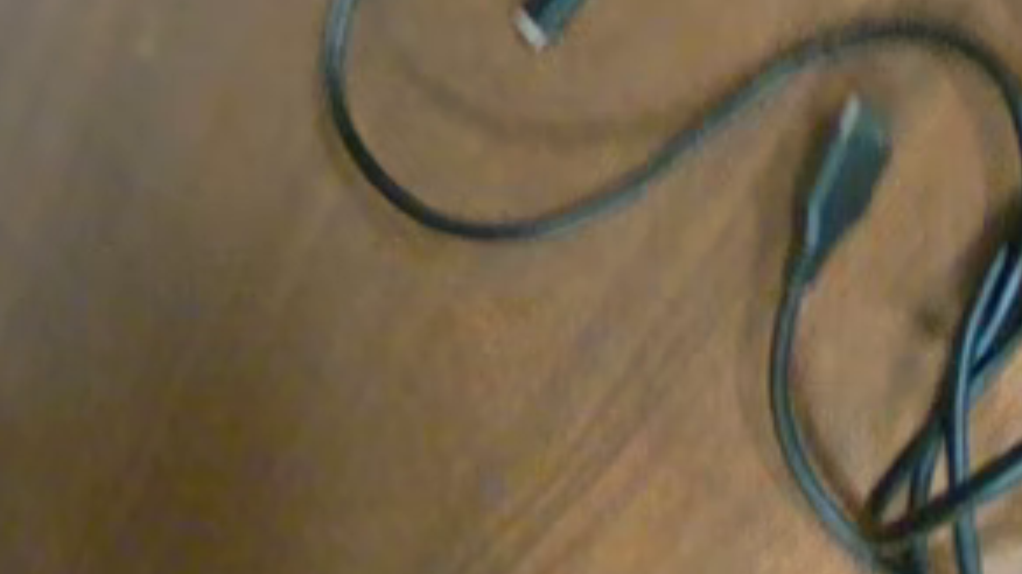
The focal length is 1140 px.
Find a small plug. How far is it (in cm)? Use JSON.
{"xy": [852, 155], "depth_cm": 29.8}
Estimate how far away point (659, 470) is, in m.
0.359
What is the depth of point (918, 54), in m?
0.298
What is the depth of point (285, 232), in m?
0.420
